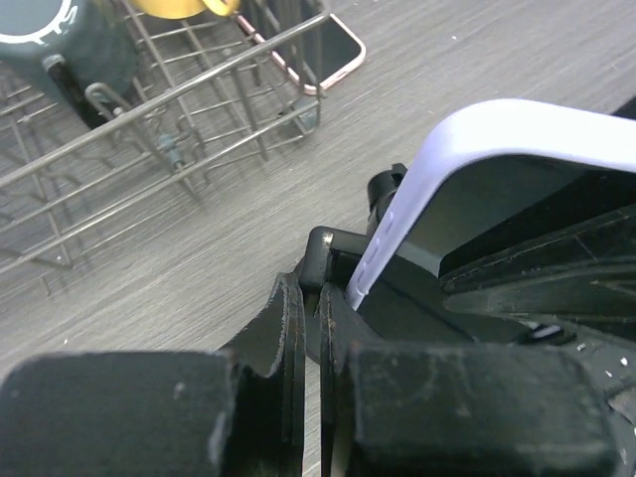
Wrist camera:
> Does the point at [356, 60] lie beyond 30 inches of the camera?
no
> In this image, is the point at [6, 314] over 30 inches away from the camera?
no
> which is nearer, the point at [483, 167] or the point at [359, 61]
the point at [483, 167]
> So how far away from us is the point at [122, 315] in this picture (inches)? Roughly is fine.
13 inches
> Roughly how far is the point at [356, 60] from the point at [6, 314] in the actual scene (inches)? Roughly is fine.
15 inches
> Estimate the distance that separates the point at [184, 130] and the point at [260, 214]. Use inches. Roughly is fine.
4 inches
